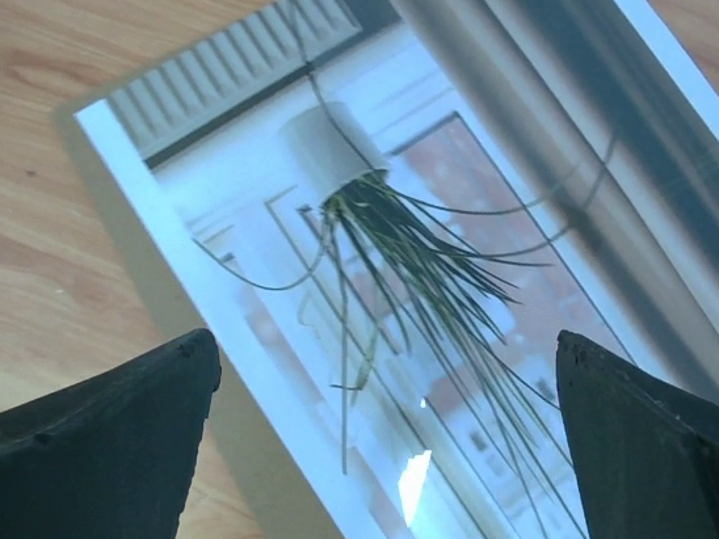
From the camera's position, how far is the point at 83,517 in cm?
9.2

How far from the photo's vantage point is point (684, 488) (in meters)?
0.07

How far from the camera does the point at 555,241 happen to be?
288 millimetres

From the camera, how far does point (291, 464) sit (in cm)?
27.4

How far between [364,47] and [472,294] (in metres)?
0.15

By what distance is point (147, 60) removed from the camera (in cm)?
31.1

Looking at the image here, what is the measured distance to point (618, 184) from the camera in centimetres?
29.2

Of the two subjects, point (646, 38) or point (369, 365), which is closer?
point (369, 365)

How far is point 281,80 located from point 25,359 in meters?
0.19

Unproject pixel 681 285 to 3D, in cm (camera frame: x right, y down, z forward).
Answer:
(17.1, 0.8, 28.3)

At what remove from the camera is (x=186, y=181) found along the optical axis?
0.976ft

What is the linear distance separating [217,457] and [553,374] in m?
0.17

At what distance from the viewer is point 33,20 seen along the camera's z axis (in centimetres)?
31.6

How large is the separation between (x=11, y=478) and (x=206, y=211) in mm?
228

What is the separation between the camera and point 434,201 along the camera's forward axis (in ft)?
0.96

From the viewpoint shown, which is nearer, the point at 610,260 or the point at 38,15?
the point at 610,260

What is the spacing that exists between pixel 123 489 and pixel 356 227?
202 mm

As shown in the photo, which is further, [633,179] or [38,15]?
[38,15]

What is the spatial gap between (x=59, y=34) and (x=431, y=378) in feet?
0.88

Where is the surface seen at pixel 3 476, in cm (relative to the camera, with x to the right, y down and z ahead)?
(-4.5, 2.7, 7.5)

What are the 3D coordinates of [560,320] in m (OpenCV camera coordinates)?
(0.104, 0.026, 0.281)
